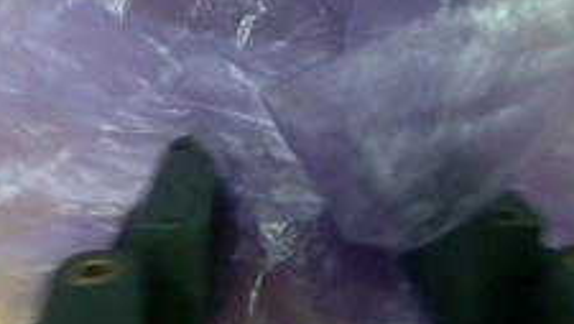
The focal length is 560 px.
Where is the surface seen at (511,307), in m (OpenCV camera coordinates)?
(0.030, 0.020, 0.077)

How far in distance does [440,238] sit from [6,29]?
0.322ft

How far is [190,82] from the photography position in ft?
0.35

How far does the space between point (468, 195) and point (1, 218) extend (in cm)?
7.4

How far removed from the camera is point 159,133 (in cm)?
10.0

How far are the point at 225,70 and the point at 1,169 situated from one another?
0.04 m

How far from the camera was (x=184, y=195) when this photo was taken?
79mm

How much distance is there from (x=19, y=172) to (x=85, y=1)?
4.7 cm

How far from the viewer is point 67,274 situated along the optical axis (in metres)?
0.07

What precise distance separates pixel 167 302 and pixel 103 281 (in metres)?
0.01

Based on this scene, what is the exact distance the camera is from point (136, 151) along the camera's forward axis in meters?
0.10

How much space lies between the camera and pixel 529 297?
77 mm

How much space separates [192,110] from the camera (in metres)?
0.10

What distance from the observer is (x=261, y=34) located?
0.382 feet

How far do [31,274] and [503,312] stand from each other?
0.229ft

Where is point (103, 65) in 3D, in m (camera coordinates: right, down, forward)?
(-0.037, -0.020, 0.110)

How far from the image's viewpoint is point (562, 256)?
2.83 inches

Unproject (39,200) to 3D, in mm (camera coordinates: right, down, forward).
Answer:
(-41, 6, 91)
